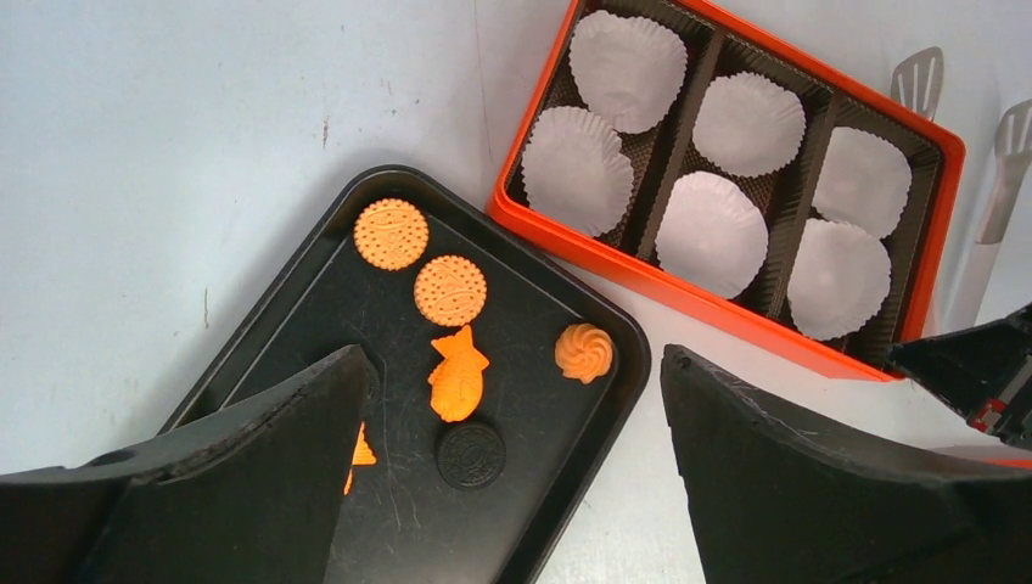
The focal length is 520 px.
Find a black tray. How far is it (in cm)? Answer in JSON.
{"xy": [424, 532], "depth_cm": 34.3}
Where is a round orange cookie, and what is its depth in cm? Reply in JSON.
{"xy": [449, 280], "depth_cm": 35.7}
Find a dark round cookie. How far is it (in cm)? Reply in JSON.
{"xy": [471, 447], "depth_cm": 34.6}
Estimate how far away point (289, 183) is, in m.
0.35
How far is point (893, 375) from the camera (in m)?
0.37
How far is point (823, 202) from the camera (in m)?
0.41
